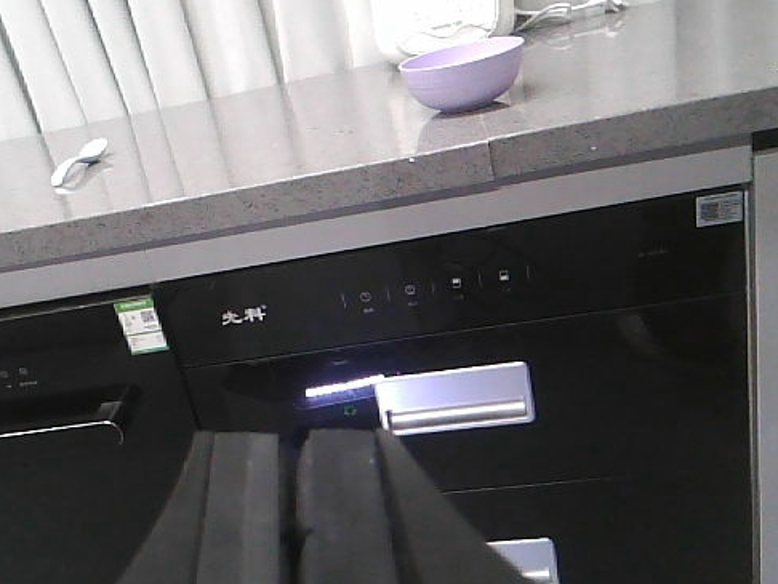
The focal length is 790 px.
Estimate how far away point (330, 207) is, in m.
0.787
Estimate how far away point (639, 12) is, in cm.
118.7
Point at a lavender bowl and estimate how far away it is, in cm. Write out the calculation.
Pixel: (455, 79)
Edges: (410, 89), (519, 64)
Apparent span = √((519 − 410)² + (89 − 64)²) = 112 px
Physical span ≈ 11.3 cm
Distance from the camera = focal length × physical span / apparent span = 790 × 11.3 / 112 = 79.7 cm
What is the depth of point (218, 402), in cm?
91.1
